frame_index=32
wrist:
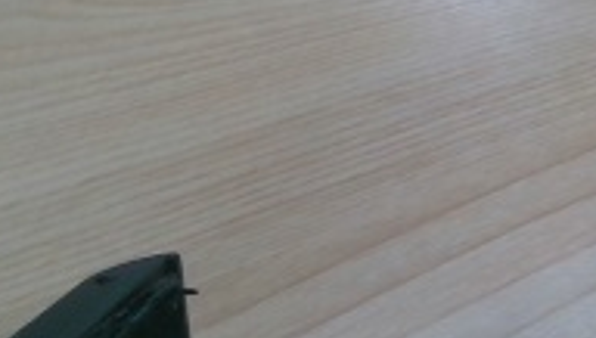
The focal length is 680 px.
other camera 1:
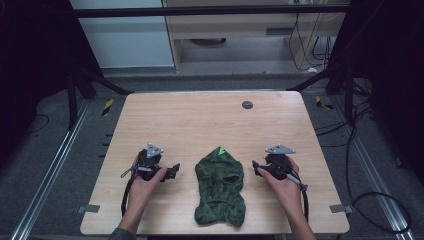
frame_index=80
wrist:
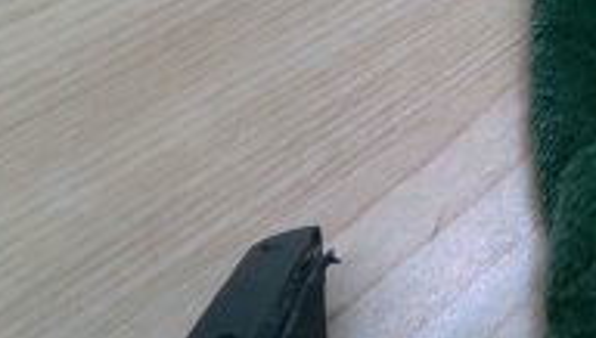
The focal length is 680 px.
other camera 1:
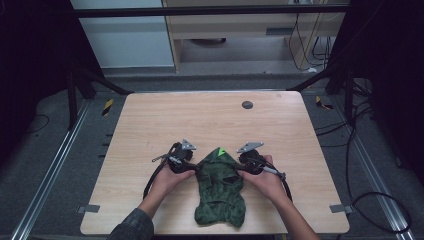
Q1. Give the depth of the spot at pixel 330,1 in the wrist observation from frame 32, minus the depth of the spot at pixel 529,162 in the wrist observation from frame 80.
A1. 70 millimetres

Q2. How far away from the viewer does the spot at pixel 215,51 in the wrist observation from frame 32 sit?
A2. approximately 181 millimetres

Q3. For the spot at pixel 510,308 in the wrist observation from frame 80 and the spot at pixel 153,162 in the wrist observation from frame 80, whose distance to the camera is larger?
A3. the spot at pixel 153,162 in the wrist observation from frame 80

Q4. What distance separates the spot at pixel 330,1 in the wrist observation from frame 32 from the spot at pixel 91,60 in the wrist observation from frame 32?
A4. approximately 63 millimetres

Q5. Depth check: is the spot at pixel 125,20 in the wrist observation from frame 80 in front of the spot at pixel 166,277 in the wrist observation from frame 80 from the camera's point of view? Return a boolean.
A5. false

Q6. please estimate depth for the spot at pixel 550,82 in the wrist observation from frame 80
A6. approximately 105 millimetres

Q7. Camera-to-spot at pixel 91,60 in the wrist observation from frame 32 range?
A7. approximately 184 millimetres

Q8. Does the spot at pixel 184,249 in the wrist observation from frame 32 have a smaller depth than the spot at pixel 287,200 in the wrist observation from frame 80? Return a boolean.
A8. false

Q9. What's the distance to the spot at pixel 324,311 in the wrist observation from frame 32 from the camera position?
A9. approximately 134 millimetres

